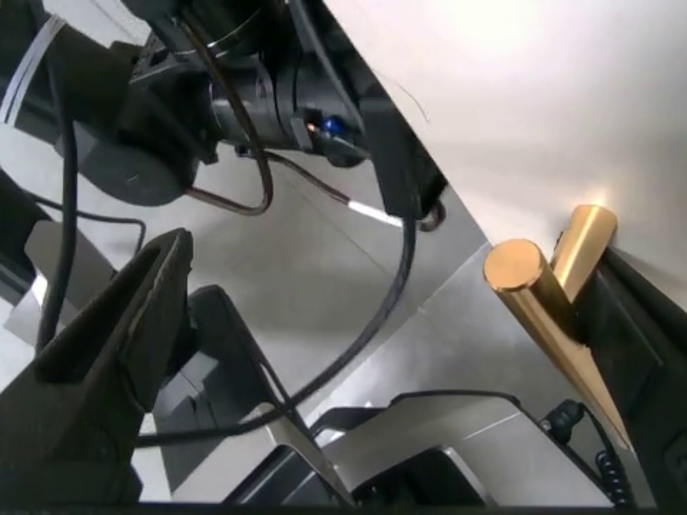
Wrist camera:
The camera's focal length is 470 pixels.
Prompt: How far away from the viewer does point (213, 384) sit?
Response: 22.7 in.

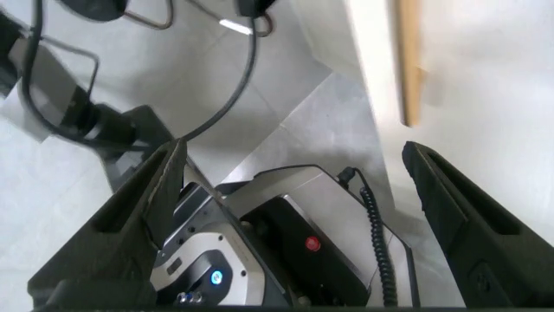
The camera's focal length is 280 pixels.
Prompt: How far away from the viewer does point (111, 136) sit?
Response: 21.1 in.

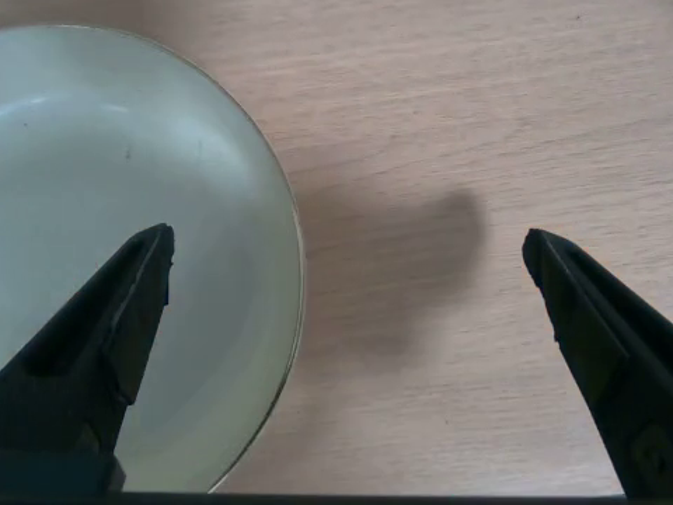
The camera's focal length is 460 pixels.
Prompt: How far away from the viewer does point (180, 369) sit?
Response: 5.6 in.

